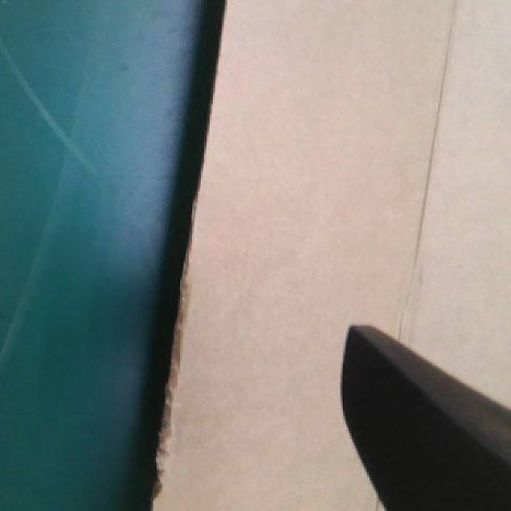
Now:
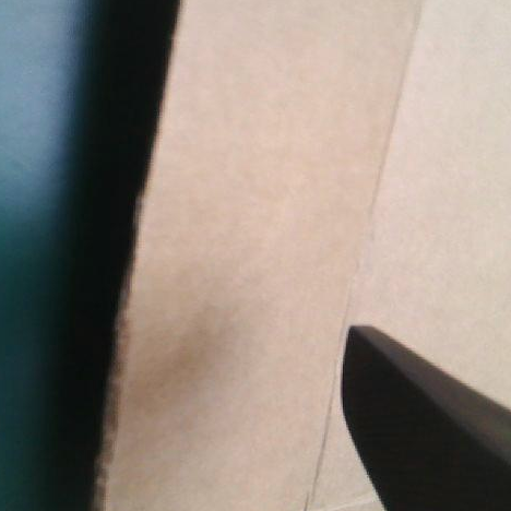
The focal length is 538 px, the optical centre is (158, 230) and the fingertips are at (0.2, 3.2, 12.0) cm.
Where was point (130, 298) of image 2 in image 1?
[188, 267]
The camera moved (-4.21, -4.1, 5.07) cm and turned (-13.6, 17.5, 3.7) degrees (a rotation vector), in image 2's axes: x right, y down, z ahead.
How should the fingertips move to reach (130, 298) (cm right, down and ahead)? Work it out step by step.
In image 1: (188, 267)
Lens distortion: small
Without the rotation = (188, 267) rotated by (13.6, -17.5, -3.7) degrees = (18, 140)
Parallax in y = 140 - 298 = -158 px
Pixels from centre = 140 - 230 = -90 px
Depth = (focal length * move down - pixels from centre * move ahead) / parallax = (538 * (-4.1) - (-90) * 5.07) / (-158) = (-2205.8 - (-456.3)) / (-158) = -1749.5 / (-158) = 11.1 cm
Right of the camera = (x - centre x) * depth / focal length = (130 - 158) * 11.1 / 538 = -0.6 cm
Down from the camera = (y - centre y) * depth / focal length = (298 - 230) * 11.1 / 538 = 1.4 cm
Offset = (right, down, depth) - fingertips = (-0.6, 1.4, 11.1) - (0.2, 3.2, 12.0) = (-0.8, -1.8, -0.9) cm
Would the fingertips close on that exact spot? no
